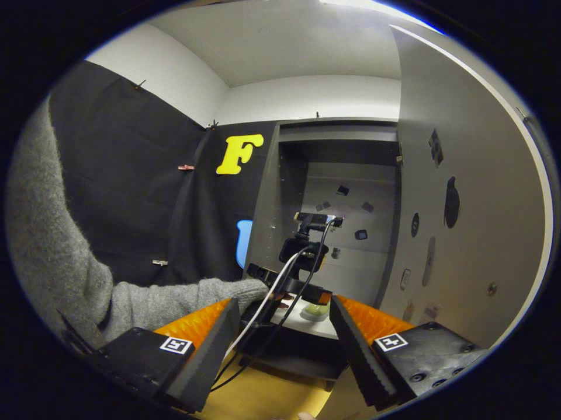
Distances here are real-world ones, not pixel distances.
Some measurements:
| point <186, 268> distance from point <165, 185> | 387 mm |
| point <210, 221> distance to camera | 674 mm |
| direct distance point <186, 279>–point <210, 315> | 685 mm |
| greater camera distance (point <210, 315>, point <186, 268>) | point <186, 268> |
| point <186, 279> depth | 646 mm |
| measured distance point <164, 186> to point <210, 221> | 261 mm |
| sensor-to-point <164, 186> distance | 655 mm |
